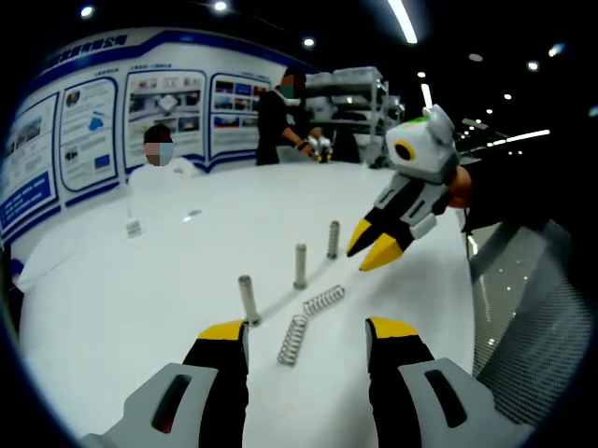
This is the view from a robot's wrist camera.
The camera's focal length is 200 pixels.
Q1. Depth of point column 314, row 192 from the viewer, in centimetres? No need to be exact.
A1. about 65 cm

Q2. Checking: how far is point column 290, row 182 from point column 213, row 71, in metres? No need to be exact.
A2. about 2.08 m

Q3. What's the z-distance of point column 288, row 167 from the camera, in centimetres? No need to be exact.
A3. about 122 cm

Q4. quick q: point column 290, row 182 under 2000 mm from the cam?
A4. yes

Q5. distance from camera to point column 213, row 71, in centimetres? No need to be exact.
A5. about 158 cm

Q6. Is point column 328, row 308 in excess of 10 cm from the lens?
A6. yes

